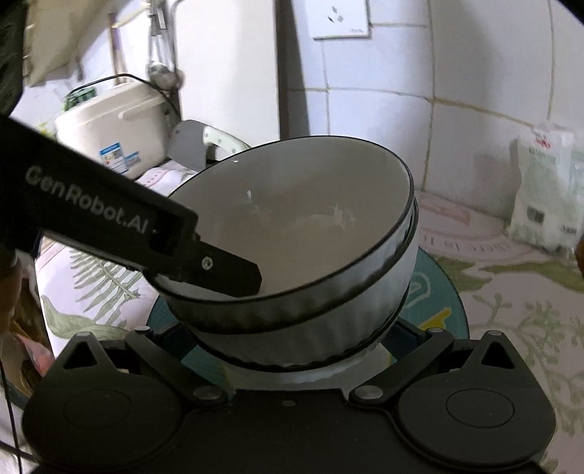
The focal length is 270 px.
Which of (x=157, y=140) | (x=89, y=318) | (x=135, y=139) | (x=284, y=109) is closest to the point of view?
(x=89, y=318)

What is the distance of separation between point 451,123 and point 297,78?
220mm

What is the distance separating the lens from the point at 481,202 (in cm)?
27.6

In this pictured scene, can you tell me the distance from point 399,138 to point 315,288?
1.029 ft

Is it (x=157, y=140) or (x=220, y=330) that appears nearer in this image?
(x=220, y=330)

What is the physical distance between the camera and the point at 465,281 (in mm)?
203

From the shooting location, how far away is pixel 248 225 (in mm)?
147

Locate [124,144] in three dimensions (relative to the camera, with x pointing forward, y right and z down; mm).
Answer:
(421, -312, -205)

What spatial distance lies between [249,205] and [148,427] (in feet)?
0.404

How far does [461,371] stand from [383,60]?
33.2 centimetres

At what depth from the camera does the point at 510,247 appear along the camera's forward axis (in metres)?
0.223

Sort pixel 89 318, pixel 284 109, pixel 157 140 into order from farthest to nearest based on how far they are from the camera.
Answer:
pixel 157 140
pixel 284 109
pixel 89 318

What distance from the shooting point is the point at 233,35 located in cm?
30.4

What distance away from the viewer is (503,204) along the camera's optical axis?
256 mm

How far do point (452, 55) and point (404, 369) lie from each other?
0.317 meters

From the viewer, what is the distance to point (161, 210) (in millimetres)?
69

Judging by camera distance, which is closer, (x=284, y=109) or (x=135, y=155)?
(x=284, y=109)

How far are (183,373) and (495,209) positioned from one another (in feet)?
1.194

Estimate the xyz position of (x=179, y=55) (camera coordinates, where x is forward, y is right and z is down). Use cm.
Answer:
(38.6, -20.6, -37.4)

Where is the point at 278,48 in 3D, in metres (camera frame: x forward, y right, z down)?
(0.285, -0.013, -0.269)

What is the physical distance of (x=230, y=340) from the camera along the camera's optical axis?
7.8 centimetres

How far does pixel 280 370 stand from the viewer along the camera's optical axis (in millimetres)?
86

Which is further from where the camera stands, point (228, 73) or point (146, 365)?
point (228, 73)
